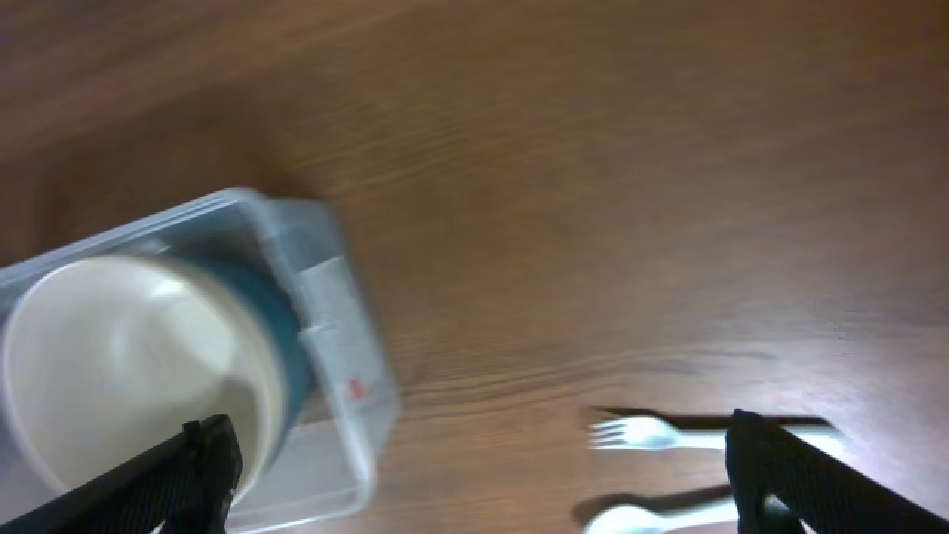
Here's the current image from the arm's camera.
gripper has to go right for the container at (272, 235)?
no

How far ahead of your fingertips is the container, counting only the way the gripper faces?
approx. 15.0cm

